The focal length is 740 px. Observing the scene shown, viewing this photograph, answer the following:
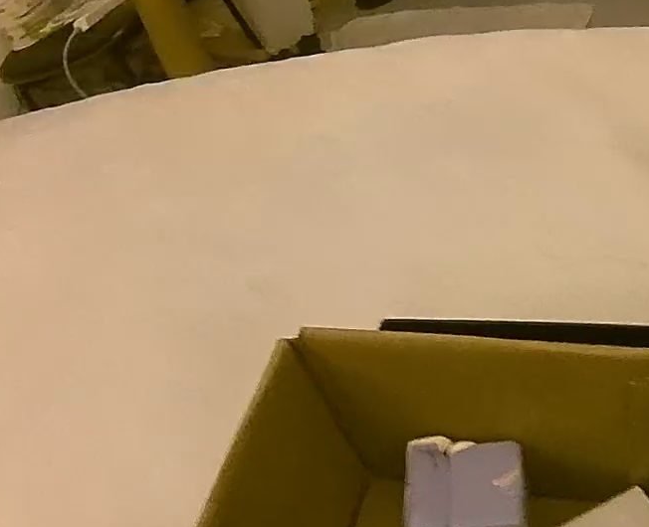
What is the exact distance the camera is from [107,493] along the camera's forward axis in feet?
1.28

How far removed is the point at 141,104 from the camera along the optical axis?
83.2 cm

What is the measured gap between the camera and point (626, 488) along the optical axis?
24.9 centimetres

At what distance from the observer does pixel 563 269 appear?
391 millimetres

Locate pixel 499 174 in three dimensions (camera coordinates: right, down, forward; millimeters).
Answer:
(113, -60, 480)

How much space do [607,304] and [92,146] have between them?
0.61 meters

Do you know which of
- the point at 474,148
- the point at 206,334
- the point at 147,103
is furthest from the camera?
the point at 147,103

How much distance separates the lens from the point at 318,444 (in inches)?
10.87

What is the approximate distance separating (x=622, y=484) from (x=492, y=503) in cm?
5.4

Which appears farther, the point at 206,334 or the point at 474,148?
the point at 474,148

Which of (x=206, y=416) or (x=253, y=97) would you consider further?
(x=253, y=97)

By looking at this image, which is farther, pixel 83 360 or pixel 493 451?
pixel 83 360

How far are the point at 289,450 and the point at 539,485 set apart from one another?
0.319 ft

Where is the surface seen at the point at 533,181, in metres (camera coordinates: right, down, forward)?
(0.131, -0.055, 0.461)

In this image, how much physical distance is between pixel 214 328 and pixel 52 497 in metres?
0.14

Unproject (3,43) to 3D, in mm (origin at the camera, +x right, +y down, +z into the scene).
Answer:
(-799, -550, 1635)

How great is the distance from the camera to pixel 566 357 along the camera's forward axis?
0.721 feet

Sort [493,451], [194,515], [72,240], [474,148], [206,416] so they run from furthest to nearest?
[72,240] > [474,148] > [206,416] > [194,515] > [493,451]

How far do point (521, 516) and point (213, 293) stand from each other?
304 mm

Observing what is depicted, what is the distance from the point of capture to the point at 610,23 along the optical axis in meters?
1.58

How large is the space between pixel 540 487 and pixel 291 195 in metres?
0.33

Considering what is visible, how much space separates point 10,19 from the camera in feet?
5.17

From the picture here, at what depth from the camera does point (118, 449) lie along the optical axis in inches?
16.30
